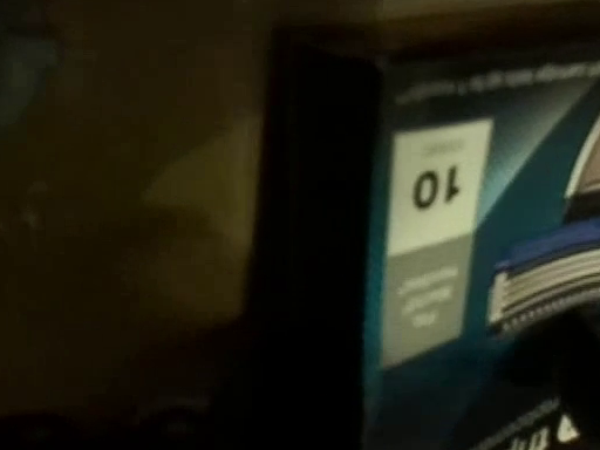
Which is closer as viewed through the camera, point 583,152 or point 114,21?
point 114,21

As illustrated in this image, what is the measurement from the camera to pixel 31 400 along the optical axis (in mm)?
133

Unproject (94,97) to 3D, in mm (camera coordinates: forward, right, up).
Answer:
(113, -27, 17)

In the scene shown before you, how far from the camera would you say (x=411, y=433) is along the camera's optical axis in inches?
5.52

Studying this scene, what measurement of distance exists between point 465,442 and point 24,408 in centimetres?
7.5

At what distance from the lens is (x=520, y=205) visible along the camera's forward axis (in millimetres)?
129

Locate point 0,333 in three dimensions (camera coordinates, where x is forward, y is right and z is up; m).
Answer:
(0.125, -0.044, -0.016)

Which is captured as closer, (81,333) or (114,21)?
(114,21)

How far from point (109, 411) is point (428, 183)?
0.212 ft

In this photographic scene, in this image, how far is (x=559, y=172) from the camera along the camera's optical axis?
5.08 inches

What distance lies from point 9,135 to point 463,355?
0.077 metres

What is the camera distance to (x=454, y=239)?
0.411 ft

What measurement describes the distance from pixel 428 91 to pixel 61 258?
0.057m

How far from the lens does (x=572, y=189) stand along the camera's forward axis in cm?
13.3

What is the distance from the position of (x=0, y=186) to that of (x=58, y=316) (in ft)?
0.079

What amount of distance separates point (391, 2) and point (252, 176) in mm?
31

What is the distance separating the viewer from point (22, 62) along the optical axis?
10.5 cm

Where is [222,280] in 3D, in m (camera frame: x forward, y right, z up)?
(0.134, -0.012, -0.009)

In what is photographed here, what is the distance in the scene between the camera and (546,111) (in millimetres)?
121

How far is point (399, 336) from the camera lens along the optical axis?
12.8 cm
